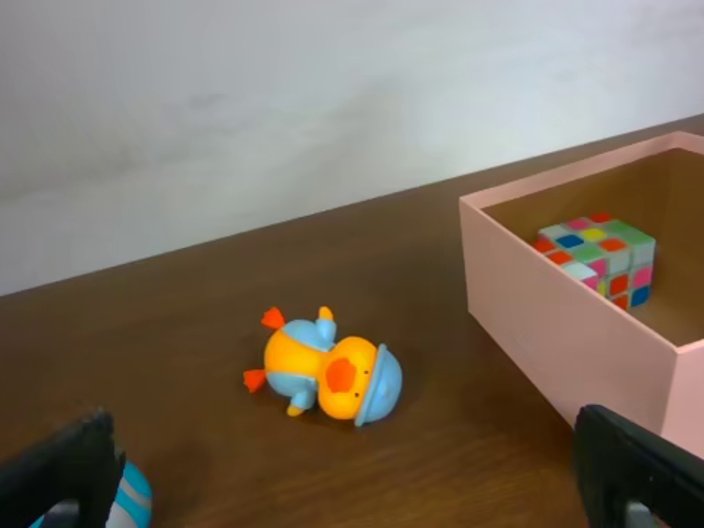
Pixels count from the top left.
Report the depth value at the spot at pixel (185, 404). Roughly 36.2 cm.
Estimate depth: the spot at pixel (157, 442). Roughly 33.3 cm.
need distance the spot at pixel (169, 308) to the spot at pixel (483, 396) Roughly 32.9 cm.
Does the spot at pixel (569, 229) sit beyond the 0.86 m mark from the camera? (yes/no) No.
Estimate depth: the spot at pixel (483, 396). Roughly 31.3 cm.
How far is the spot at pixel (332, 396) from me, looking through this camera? Roughly 29.2 cm.
